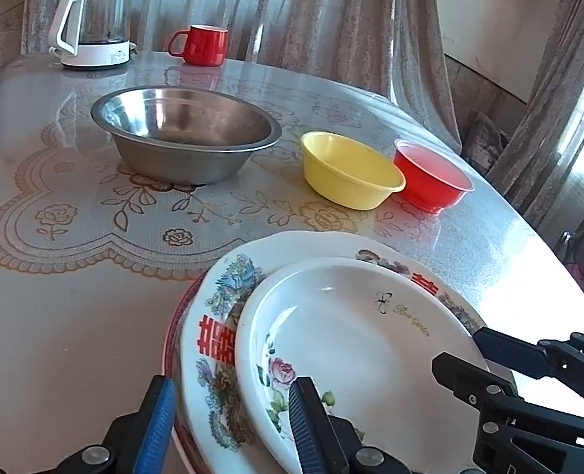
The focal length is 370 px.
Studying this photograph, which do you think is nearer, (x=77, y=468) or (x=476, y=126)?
(x=77, y=468)

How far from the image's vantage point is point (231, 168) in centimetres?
31.6

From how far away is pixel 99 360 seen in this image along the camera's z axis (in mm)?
160

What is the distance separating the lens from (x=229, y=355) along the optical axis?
15.3 cm

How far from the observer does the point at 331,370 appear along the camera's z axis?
18.9 cm

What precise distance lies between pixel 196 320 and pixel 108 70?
0.615 m

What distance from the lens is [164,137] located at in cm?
35.3

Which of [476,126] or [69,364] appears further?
[476,126]

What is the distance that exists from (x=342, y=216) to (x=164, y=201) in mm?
166

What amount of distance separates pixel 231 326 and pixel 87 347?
8.0cm

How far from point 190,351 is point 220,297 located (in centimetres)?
3.7

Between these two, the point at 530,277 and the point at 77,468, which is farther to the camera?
the point at 530,277

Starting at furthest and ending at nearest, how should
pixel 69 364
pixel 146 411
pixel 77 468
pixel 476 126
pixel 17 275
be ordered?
pixel 476 126 → pixel 17 275 → pixel 69 364 → pixel 146 411 → pixel 77 468

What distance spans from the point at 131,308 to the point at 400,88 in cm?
201.2

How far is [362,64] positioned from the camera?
1.760m

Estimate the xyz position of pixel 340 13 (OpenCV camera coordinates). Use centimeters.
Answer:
(29.9, -117.9, 165.8)

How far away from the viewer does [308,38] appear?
5.674ft

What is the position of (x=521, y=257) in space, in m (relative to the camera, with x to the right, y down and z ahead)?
(0.338, 0.016, 0.458)

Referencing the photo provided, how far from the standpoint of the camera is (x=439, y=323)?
21.2 centimetres

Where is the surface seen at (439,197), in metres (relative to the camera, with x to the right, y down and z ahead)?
(0.174, -0.051, 0.408)

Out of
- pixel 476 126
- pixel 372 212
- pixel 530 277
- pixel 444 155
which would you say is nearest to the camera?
pixel 372 212

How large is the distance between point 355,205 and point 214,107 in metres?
0.179

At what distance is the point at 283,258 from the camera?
0.696ft
